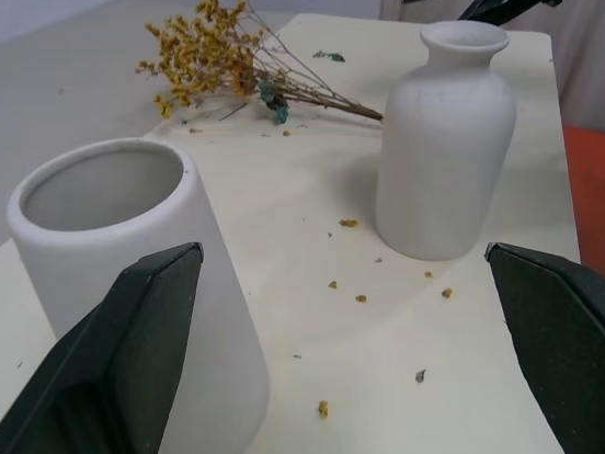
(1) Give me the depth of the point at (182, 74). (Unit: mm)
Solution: Roughly 455 millimetres
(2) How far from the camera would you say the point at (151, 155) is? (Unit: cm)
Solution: Roughly 15.8 centimetres
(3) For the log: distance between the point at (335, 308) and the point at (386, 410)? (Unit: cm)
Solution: Roughly 7.0 centimetres
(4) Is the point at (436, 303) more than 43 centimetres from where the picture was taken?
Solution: No
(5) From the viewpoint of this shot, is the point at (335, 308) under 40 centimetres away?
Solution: Yes
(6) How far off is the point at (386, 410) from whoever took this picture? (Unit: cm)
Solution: Roughly 21.7 centimetres
